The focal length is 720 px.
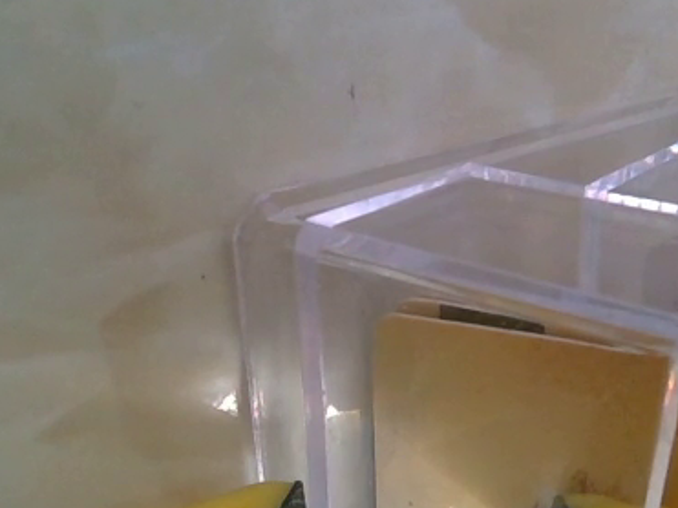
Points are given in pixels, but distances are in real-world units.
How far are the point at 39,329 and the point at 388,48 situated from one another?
0.162 ft

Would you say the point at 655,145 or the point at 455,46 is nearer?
the point at 455,46

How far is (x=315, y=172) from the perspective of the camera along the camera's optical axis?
0.284ft

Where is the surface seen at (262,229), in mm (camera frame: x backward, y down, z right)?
(-85, -3, -9)

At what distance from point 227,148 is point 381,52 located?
22 mm

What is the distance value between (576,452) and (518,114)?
4.9 cm

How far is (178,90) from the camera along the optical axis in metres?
0.074

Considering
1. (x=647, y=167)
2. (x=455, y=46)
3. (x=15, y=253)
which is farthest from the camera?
(x=647, y=167)

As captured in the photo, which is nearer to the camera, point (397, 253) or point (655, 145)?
point (397, 253)

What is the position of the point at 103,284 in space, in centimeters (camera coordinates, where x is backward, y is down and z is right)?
(-7.7, 0.3, -2.4)

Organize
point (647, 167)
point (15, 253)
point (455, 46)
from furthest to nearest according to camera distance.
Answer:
1. point (647, 167)
2. point (455, 46)
3. point (15, 253)

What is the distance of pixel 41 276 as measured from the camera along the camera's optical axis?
2.87 inches

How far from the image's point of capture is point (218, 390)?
89 mm

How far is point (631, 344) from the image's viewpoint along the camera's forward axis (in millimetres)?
76

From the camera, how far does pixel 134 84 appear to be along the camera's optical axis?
2.82 inches

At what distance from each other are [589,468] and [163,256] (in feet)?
0.178

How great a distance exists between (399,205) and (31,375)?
4.7cm

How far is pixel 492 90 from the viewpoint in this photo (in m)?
0.099

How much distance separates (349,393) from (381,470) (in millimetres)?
12

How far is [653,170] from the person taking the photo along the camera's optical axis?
0.123m

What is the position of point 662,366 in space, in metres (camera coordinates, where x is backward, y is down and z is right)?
(-0.075, 0.012, 0.035)

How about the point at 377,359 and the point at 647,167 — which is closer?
the point at 377,359

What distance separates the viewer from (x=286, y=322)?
92 mm
